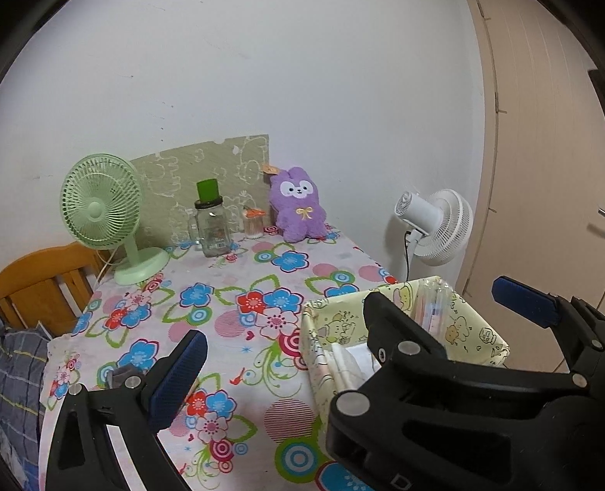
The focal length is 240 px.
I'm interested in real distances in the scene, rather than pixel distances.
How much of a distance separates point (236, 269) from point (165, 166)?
37.3cm

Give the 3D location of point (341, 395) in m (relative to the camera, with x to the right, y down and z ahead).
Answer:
(0.009, 0.034, 0.045)

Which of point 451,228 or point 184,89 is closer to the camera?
point 184,89

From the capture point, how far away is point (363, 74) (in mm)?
620

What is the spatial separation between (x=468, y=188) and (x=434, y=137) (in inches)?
15.05

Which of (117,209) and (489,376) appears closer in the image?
(489,376)

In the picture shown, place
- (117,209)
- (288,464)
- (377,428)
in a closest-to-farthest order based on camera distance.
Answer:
(377,428) < (288,464) < (117,209)

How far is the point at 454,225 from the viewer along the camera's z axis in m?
0.65

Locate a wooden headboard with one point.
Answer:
(42, 281)

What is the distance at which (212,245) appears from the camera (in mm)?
553

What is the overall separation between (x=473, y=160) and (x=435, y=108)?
383mm

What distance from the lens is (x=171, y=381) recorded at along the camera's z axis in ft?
0.23

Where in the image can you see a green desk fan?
(102, 204)

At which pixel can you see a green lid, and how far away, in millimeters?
(208, 190), 516 millimeters

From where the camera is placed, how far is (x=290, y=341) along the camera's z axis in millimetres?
325

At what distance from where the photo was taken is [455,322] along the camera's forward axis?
0.793ft

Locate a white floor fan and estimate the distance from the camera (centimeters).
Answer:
[436,227], 71.7 centimeters

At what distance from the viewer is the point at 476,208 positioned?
101.6 cm

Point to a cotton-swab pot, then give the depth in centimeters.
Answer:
(254, 223), 63.8 centimeters

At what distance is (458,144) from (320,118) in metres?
0.69

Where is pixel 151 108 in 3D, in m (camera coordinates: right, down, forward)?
(-0.411, -0.388, 0.474)

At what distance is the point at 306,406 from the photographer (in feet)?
0.75
